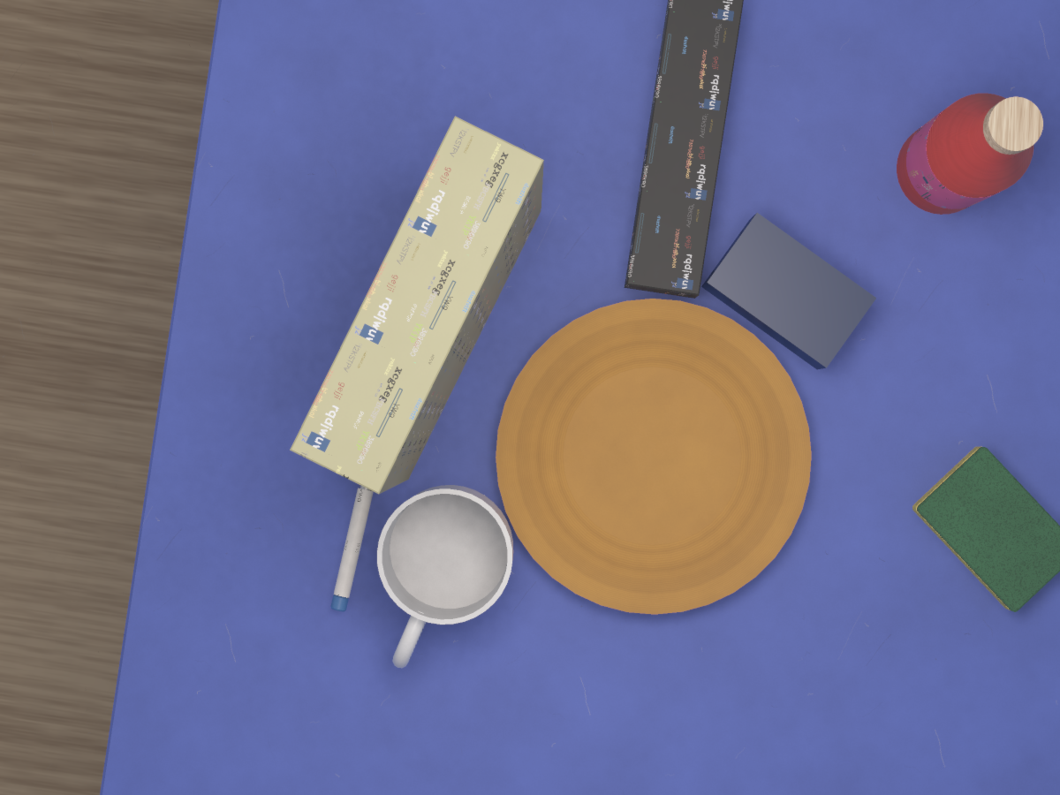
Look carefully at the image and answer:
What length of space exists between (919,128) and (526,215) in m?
0.298

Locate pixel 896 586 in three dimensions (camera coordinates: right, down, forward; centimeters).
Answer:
(23.8, 12.3, 152.6)

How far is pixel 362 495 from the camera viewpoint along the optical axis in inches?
59.70

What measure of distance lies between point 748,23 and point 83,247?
1.128 m

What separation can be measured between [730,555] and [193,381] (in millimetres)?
366

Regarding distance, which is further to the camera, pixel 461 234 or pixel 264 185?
pixel 264 185

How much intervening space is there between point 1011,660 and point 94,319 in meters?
1.248

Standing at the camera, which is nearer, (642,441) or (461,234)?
(461,234)

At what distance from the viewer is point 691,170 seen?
4.884ft

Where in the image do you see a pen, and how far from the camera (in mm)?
(352, 548), 1516 mm

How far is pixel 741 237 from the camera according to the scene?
4.851 ft

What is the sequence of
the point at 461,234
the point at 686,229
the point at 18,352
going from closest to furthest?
the point at 461,234 < the point at 686,229 < the point at 18,352

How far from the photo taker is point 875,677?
1526mm

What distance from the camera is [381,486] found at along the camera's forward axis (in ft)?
4.017

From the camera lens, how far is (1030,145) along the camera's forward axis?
129.7 centimetres

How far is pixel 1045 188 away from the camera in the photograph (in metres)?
1.529

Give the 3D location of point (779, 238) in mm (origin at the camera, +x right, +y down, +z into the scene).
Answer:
(157, -100, 1479)

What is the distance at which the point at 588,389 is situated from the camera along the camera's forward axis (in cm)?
152.2

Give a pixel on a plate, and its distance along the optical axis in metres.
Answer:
[653,456], 1.523 metres
